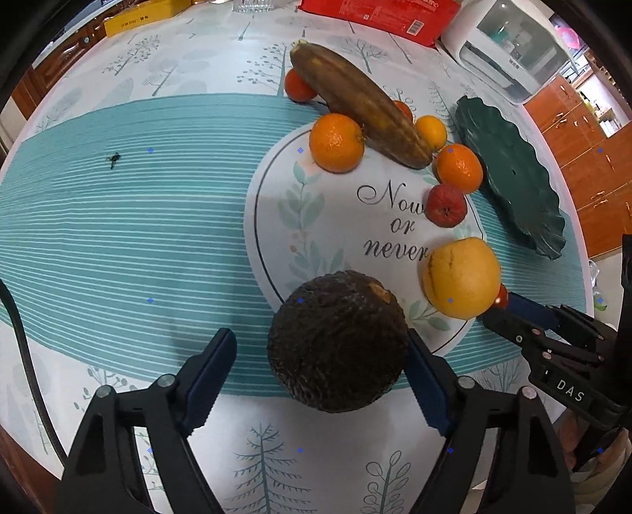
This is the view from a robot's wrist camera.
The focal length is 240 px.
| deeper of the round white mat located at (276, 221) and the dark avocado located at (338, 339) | the round white mat |
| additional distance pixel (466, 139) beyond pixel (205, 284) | 0.054 metres |
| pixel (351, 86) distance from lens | 0.121 metres |
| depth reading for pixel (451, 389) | 0.064 metres |
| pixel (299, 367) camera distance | 0.077 metres |
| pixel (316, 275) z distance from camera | 0.143 metres |
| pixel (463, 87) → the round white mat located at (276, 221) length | 0.428 metres |
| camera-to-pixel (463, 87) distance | 0.277 metres |
